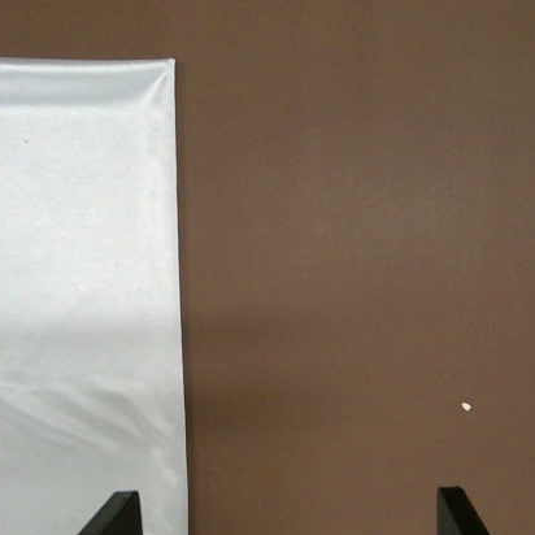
> What is the depth gap between the gripper fingertips and the small white crumb seen at (464, 405), along the approach direction only? Give it in centimeters.
The small white crumb seen at (464, 405) is 37.4 cm ahead.
> For the small white crumb seen at (464, 405), what's the left/right correction for the gripper? Give it in centimeters.
Around 16.7 cm to the right.
